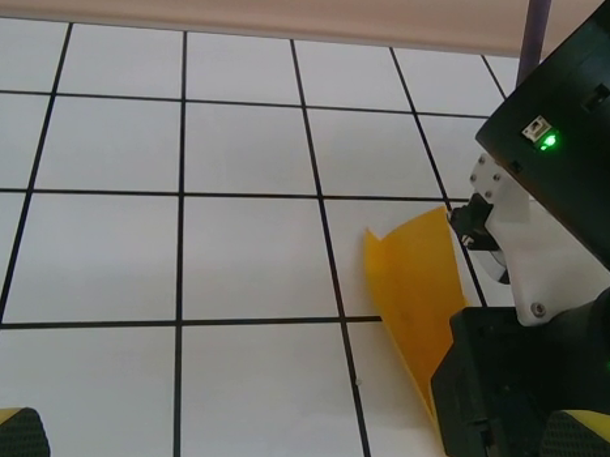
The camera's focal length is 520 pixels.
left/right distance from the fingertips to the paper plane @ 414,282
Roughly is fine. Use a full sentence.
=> The arm's lateral step to align the jaws with the paper plane @ 414,282 is 8 centimeters right.
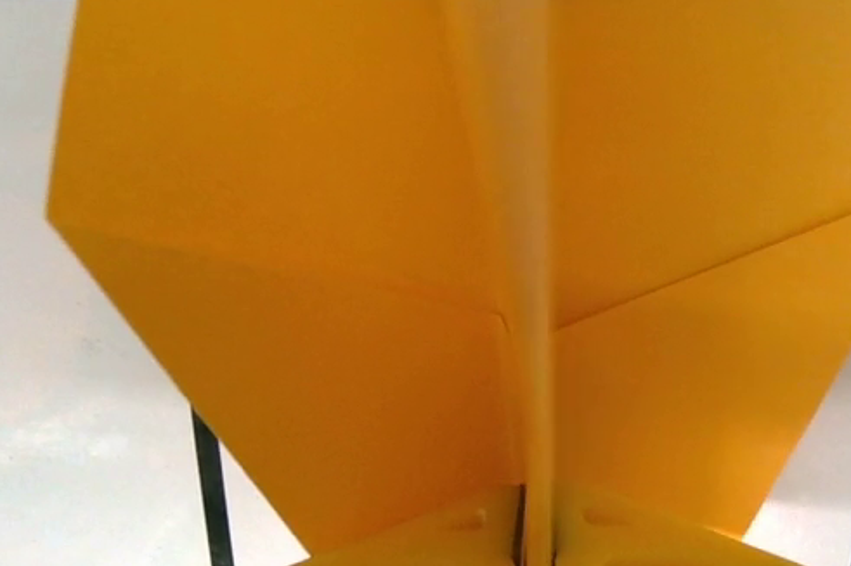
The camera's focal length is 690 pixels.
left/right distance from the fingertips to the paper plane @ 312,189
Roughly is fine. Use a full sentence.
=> The arm's lateral step to align the jaws with the paper plane @ 312,189 is 3 centimeters left.
